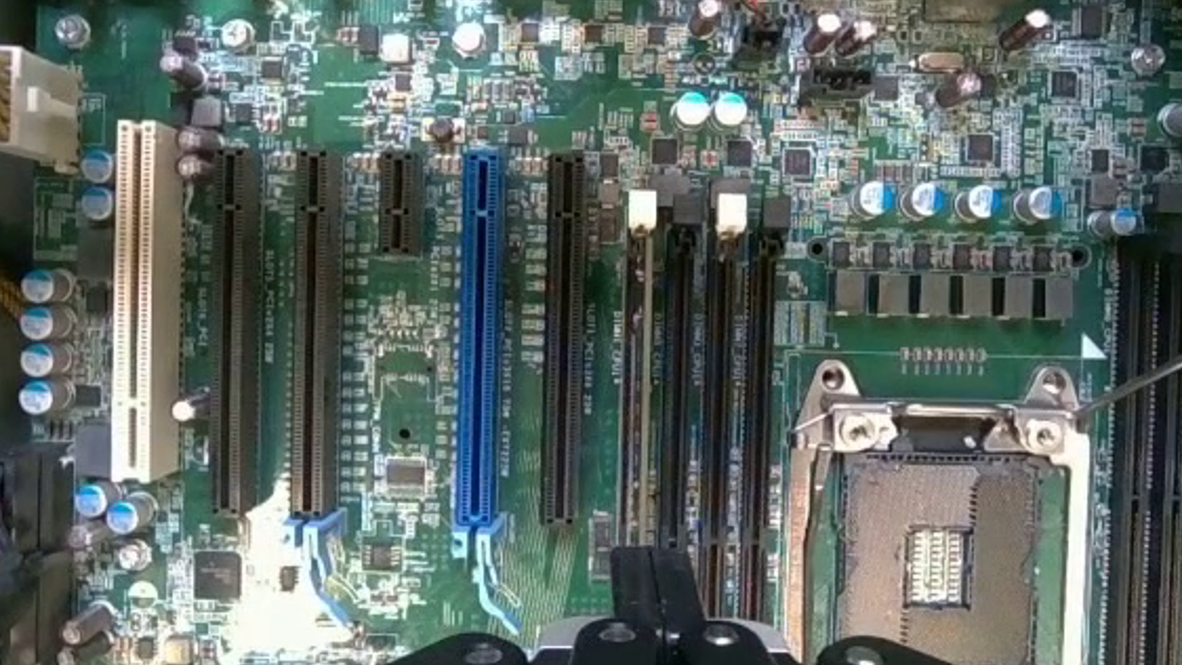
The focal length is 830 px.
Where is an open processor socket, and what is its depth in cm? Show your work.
Pixel: (941, 529)
Edge pixels: (787, 530), (1087, 539)
Size in the image = √((1087 - 787)² + (539 - 530)²) = 300 px
Physical size ≈ 7.7 cm
Depth = focal length × physical size / size in the image = 830 × 7.7 / 300 = 21.3 cm
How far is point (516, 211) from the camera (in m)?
0.209
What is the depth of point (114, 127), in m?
0.207
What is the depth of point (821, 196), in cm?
20.8
